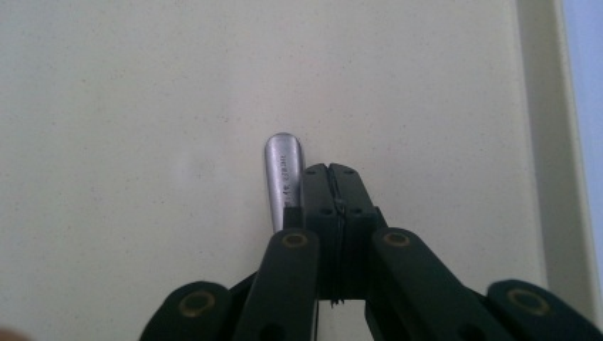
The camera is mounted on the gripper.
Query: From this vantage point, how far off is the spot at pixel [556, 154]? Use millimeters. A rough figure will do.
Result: 111 millimetres
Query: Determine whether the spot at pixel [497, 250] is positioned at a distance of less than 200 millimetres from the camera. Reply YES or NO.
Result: YES
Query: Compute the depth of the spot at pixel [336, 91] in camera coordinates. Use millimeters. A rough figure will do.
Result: 124 millimetres
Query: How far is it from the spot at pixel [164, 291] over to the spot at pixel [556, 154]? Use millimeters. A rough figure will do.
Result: 152 millimetres
